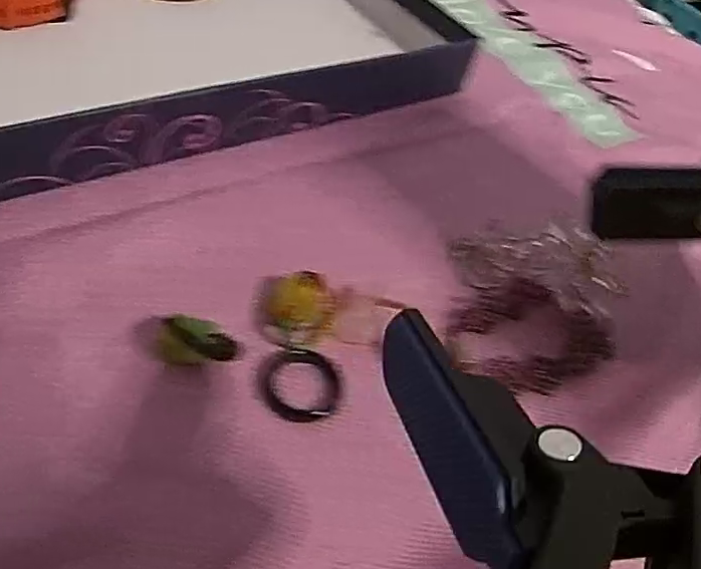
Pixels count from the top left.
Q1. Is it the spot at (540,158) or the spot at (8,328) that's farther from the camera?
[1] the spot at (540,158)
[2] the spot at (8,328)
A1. 1

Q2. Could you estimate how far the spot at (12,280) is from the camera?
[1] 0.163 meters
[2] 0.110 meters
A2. 1

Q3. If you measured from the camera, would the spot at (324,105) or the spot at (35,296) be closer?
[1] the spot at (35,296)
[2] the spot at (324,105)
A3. 1

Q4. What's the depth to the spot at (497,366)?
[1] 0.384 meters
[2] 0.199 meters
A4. 2

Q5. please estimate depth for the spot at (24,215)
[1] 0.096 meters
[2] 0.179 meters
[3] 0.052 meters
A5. 2

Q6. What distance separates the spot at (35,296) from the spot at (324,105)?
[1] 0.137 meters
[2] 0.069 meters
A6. 1

